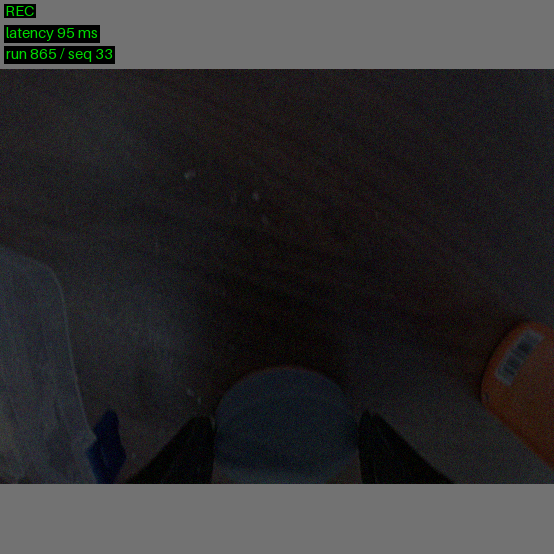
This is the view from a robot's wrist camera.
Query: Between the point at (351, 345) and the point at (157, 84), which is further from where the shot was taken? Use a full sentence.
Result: Of the two, the point at (157, 84) and the point at (351, 345), the farther is the point at (351, 345).
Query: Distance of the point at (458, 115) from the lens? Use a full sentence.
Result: Seen from the camera, the point at (458, 115) lies at a depth of 8.8 cm.
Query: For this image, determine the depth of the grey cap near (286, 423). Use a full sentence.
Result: The scene depth at the grey cap near (286, 423) is 8.3 cm.
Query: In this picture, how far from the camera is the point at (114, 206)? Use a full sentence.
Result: Relative to the camera, the point at (114, 206) sits at a depth of 8.3 cm.
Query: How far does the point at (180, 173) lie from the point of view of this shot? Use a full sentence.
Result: In this image, the depth of the point at (180, 173) is roughly 8.3 cm.
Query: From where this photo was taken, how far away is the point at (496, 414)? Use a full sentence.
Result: Judging by eye, the point at (496, 414) is 10.1 cm from the camera.
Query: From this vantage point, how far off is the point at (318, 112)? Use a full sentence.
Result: Seen from the camera, the point at (318, 112) lies at a depth of 8.4 cm.
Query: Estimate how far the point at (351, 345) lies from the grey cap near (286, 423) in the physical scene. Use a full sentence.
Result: As the crow flies, the grey cap near (286, 423) to the point at (351, 345) is 3.6 cm.
